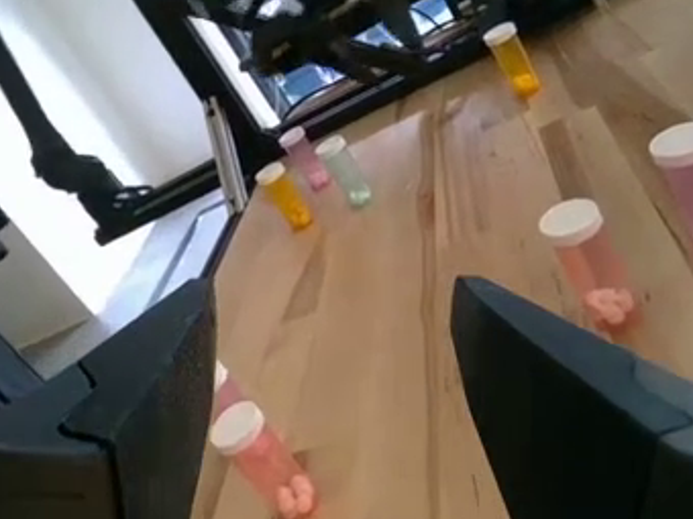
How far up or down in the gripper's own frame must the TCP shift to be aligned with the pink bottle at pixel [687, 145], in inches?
1.2 in down

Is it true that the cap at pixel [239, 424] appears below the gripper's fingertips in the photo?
yes

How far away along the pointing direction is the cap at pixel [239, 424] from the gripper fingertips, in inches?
6.2 in

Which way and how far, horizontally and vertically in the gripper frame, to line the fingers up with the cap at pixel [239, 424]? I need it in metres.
0.031 m left / 0.157 m down

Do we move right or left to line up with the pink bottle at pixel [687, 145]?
right

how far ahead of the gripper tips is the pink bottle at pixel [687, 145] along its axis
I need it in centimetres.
18.9 cm

